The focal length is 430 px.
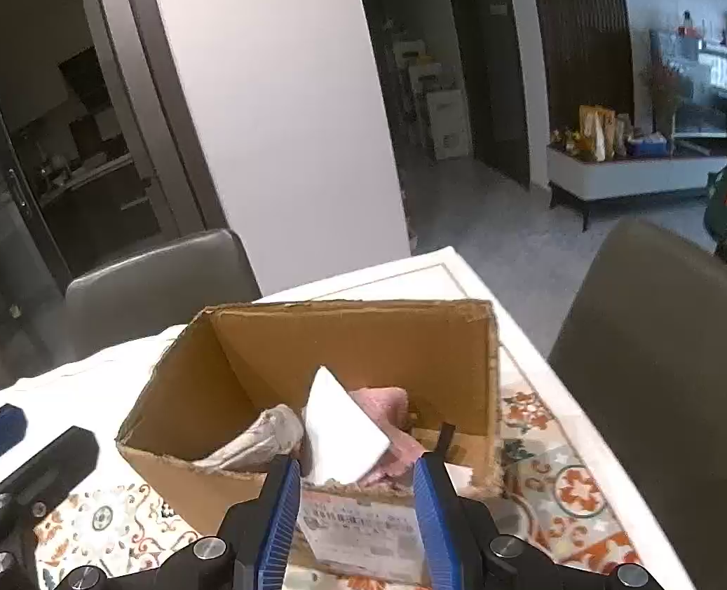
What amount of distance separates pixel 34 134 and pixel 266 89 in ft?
9.879

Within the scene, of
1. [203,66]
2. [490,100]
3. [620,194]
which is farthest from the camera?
[490,100]

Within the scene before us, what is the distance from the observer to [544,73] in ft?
6.532

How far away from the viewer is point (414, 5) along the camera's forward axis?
10.474 feet

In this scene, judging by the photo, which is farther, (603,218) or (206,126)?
(603,218)

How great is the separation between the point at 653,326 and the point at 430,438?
0.800ft

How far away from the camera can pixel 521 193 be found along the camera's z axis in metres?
2.634

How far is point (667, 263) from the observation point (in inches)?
13.54

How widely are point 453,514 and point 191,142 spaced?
54.03 inches

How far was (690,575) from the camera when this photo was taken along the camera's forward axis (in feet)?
0.740

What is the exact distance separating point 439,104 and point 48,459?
3.530m

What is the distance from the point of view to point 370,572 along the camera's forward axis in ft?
0.821

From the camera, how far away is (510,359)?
1.422 ft

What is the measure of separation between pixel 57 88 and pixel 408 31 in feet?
9.996

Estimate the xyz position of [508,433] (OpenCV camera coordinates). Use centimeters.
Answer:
(13.0, 12.0, 35.4)

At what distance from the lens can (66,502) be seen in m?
0.363

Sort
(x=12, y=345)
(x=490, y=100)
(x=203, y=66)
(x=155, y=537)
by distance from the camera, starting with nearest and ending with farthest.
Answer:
(x=155, y=537), (x=203, y=66), (x=12, y=345), (x=490, y=100)

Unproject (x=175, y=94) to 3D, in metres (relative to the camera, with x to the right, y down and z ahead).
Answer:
(-0.560, -0.631, 1.131)

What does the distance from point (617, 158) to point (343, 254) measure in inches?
60.89

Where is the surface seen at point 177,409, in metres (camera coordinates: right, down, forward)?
(-0.139, 0.082, 0.293)

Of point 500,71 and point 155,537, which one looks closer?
point 155,537

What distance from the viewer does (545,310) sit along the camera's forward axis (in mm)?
1625

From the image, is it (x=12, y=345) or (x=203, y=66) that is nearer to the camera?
(x=203, y=66)
